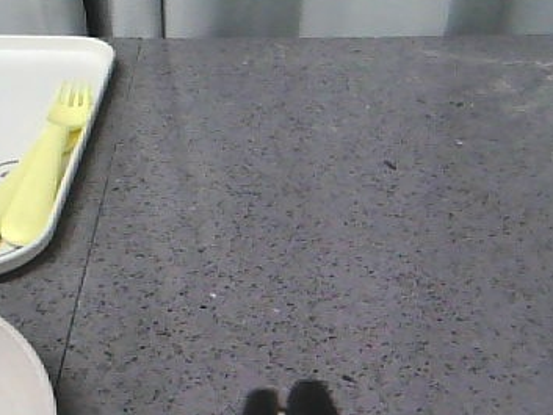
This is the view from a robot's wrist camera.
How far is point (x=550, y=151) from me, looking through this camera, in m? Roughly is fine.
0.49
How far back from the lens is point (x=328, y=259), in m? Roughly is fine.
0.40
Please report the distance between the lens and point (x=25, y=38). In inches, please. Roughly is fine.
23
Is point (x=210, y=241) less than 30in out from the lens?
Yes
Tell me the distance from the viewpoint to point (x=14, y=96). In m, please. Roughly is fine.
0.53
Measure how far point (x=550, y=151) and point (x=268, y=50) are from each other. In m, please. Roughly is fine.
0.23
